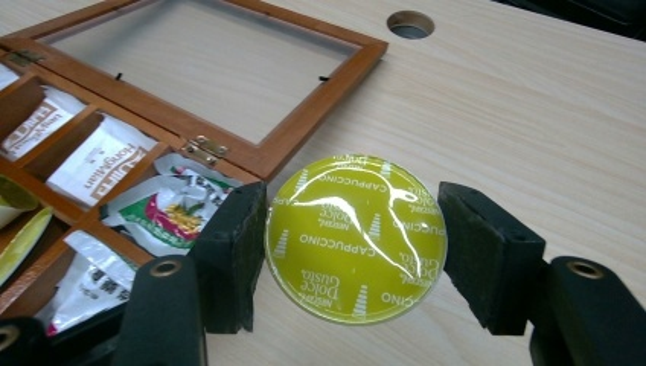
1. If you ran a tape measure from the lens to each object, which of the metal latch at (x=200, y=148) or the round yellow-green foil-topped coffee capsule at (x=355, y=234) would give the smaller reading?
the round yellow-green foil-topped coffee capsule
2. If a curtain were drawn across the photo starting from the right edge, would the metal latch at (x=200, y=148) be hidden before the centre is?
no
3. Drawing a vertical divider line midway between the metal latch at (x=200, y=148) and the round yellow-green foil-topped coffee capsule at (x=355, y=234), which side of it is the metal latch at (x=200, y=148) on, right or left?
left
